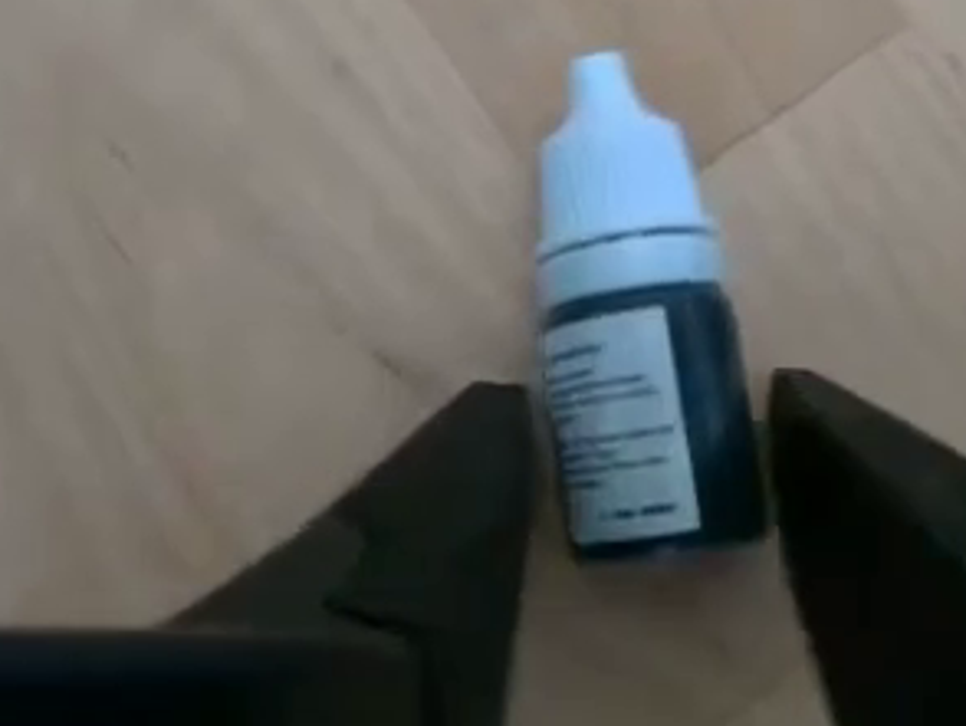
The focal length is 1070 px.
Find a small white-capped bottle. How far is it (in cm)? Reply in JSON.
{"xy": [648, 405], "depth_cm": 9.2}
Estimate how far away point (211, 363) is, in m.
0.096
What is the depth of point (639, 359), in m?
0.092
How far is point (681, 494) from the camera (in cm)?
9.0
